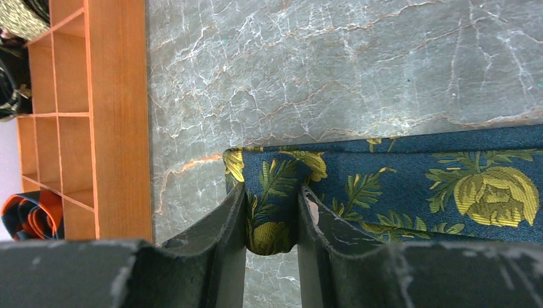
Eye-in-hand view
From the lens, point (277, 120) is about 0.174 m away.
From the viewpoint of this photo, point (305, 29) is 0.158 m away.
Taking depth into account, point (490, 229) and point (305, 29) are 0.130 m apart.
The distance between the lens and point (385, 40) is 0.132 m.
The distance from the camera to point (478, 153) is 0.106 m.
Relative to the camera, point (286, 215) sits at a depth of 0.119 m.
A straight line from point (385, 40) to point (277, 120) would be 0.074 m long.
